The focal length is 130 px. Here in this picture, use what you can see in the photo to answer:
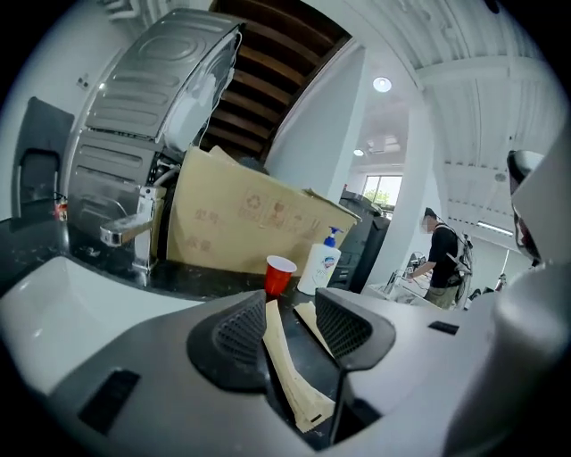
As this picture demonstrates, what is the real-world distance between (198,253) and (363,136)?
5306 millimetres

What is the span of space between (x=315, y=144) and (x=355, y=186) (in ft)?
14.29

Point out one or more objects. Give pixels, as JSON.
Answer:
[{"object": "person", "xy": [441, 260]}]

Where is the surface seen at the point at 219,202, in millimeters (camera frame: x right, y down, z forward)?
(-150, -53, 279)

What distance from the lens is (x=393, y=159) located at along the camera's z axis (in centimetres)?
330.1

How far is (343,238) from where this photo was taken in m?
0.46

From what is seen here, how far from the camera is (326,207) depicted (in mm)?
371

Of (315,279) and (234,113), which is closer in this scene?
(315,279)

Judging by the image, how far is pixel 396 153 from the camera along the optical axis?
3.22m

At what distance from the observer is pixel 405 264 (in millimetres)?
945

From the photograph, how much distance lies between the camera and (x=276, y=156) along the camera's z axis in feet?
5.45

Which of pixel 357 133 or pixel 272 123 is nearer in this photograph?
pixel 357 133

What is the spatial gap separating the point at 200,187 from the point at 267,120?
1.72 m

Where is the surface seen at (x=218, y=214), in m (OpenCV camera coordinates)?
(-0.157, -0.026, 0.286)

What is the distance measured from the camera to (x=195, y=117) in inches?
19.03

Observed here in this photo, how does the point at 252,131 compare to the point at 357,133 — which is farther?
the point at 252,131

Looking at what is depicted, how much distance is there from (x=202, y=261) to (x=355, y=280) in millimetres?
1434

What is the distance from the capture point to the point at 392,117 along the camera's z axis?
2.27 m
